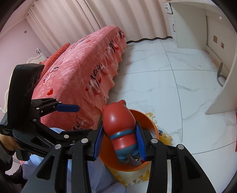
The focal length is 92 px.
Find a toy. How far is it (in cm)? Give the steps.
Pixel: (118, 123)
Opposite edges: (105, 135), (135, 129)
Size in pixels = sqrt((135 - 105)^2 + (135 - 129)^2) = 31 px
Actual size: about 3.6 cm
Distance from the camera = focal length * actual size / size in pixels = 92 * 3.6 / 31 = 10.7 cm
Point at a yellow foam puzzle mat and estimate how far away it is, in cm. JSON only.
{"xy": [165, 136], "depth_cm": 51.5}
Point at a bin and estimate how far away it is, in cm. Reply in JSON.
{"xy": [149, 120], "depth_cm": 26.6}
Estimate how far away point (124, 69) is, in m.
1.066
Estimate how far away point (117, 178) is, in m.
0.412
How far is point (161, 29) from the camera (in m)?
1.073
